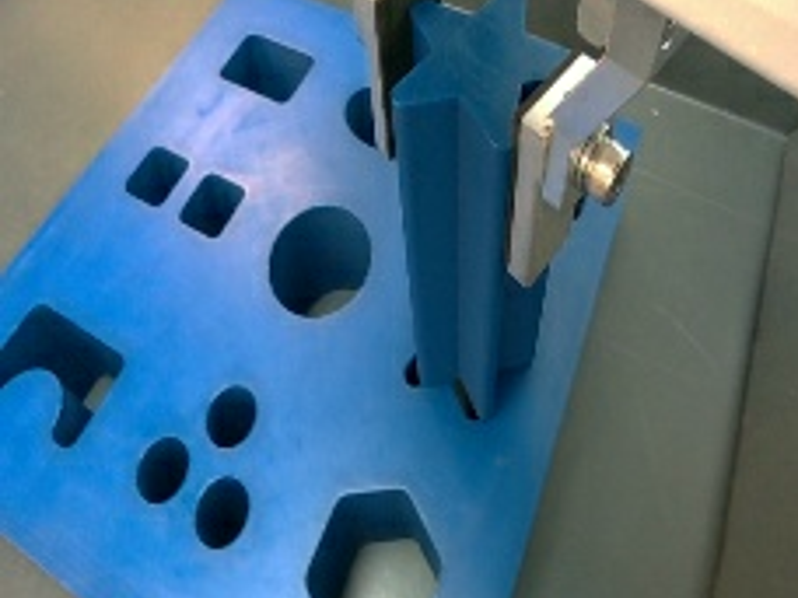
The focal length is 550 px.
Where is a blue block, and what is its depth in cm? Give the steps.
Position in the image: (211, 410)
Edge pixels: (61, 208), (526, 538)
Size in the image = √((526 - 61)² + (538 - 208)²) = 570 px
Actual size ≈ 22.1 cm
Distance from the camera = focal length × actual size / size in the image = 550 × 22.1 / 570 = 21.3 cm
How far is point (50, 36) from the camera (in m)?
0.366
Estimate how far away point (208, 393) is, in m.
0.200
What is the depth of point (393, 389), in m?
0.199
